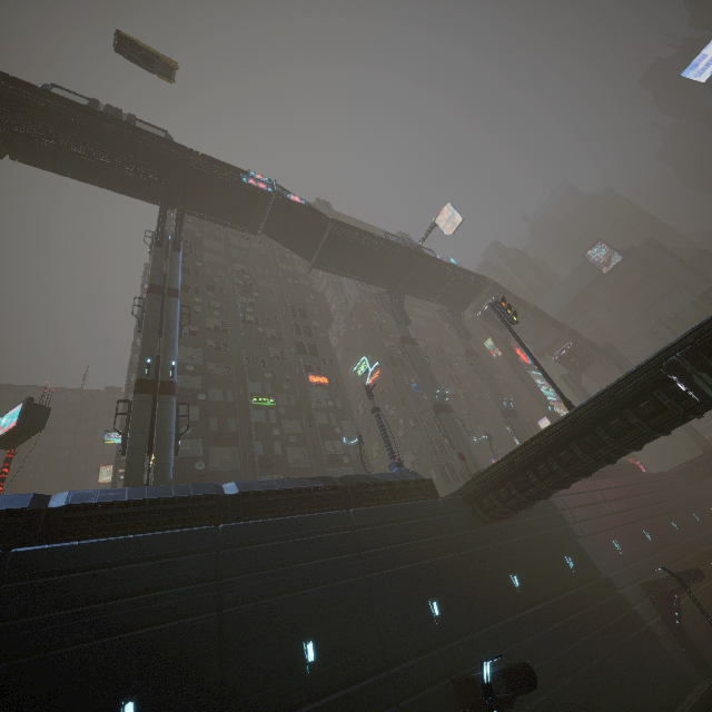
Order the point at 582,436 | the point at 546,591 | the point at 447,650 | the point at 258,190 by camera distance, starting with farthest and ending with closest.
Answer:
1. the point at 258,190
2. the point at 546,591
3. the point at 582,436
4. the point at 447,650

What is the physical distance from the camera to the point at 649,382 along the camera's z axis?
559 inches

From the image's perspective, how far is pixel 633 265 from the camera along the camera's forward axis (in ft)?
222

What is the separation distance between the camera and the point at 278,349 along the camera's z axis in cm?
3888

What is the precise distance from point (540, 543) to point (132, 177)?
4059cm

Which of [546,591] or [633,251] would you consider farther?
[633,251]

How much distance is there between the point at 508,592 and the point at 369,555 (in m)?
8.45

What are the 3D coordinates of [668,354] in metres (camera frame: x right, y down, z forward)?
(12.25, -0.07, 13.98)

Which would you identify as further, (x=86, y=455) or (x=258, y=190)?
(x=86, y=455)

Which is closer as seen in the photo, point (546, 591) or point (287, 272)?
point (546, 591)

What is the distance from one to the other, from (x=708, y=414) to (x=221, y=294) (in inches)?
3023

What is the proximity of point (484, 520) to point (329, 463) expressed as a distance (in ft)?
44.9

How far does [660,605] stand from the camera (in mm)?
22609

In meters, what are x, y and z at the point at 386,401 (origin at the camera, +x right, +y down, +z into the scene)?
(3.79, 5.58, 44.09)

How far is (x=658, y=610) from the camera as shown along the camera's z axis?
22.7m

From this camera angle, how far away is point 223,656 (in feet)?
37.6

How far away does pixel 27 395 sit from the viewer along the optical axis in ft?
218

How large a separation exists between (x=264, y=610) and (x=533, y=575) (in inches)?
611

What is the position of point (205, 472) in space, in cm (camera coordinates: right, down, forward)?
(-1047, 808, 2473)

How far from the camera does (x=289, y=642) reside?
12.6m

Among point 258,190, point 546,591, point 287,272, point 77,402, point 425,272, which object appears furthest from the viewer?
point 77,402

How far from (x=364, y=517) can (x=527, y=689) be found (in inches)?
321

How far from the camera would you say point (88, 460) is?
208 ft
